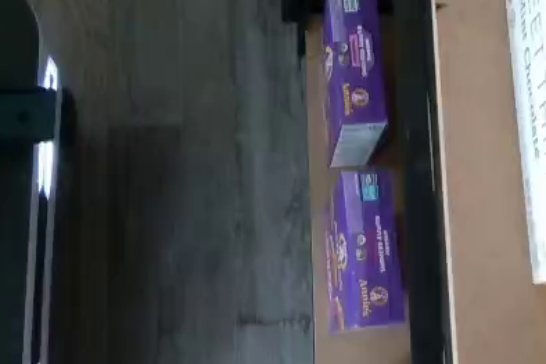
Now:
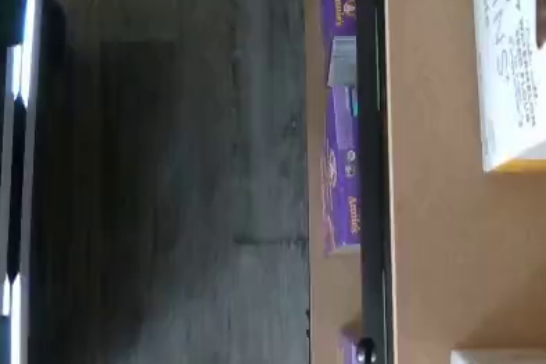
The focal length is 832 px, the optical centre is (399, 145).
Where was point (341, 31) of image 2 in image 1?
[350, 119]
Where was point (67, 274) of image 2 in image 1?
[72, 359]
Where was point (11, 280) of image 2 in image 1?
out of view
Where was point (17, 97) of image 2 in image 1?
[41, 190]
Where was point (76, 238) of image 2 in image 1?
[82, 322]
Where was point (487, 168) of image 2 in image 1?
[536, 280]
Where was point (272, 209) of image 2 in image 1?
[275, 289]
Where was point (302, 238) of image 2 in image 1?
[306, 317]
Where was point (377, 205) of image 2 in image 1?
[430, 311]
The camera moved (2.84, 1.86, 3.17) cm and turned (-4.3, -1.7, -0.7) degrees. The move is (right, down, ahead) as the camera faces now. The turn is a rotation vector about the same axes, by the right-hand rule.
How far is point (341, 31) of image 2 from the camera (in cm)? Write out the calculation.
Match in image 1: (350, 119)
Lens distortion: small
With the camera's turn undone = (350, 119) rotated by (4.3, 1.7, 0.7) degrees = (375, 56)
Shift in x = 375 - 341 = 34 px
Pixels from centre = 375 - 399 = -24 px
Depth = (focal length * move right - pixels from centre * move ahead) / shift = (832 * 2.84 - (-24) * 3.17) / 34 = (2362.88 - (-76.08)) / 34 = 2438.96 / 34 = 71.7 cm
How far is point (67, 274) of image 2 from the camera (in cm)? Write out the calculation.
Match in image 1: (72, 359)
Lens distortion: small
With the camera's turn undone = (72, 359) rotated by (4.3, 1.7, 0.7) degrees = (103, 288)
Shift in x = 103 - 67 = 36 px
Pixels from centre = 103 - 399 = -296 px
Depth = (focal length * move right - pixels from centre * move ahead) / shift = (832 * 2.84 - (-296) * 3.17) / 36 = (2362.88 - (-938.32)) / 36 = 3301.2 / 36 = 91.7 cm
